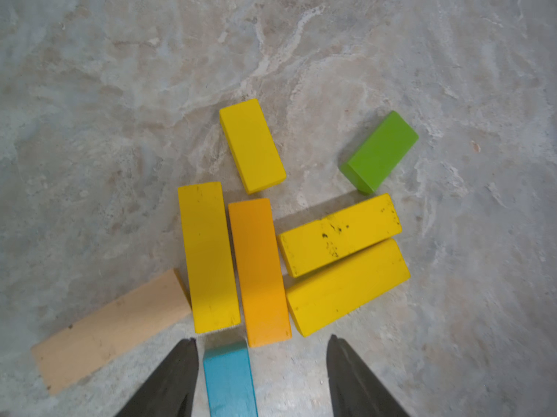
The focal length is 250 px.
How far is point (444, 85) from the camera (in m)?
0.229
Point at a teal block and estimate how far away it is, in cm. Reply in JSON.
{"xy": [229, 380], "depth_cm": 15.9}
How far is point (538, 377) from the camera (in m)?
0.196
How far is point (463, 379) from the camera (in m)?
0.187
